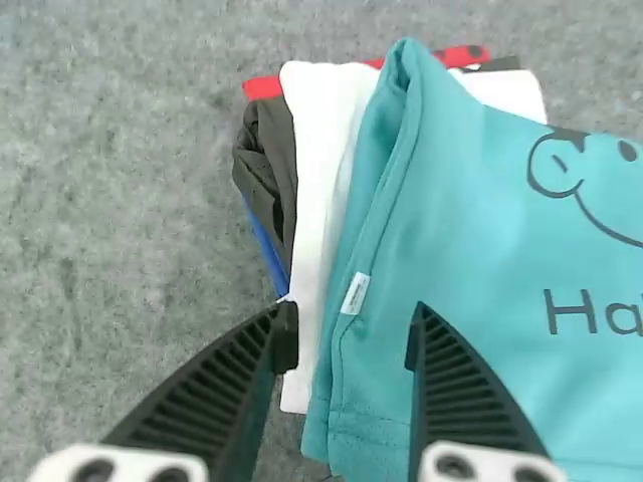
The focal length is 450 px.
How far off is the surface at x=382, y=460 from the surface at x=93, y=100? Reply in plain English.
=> It's about 21.3 centimetres.
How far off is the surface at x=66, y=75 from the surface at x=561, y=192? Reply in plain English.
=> It's about 24.3 centimetres.
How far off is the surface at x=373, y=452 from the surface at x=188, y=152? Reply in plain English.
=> It's about 16.9 centimetres.
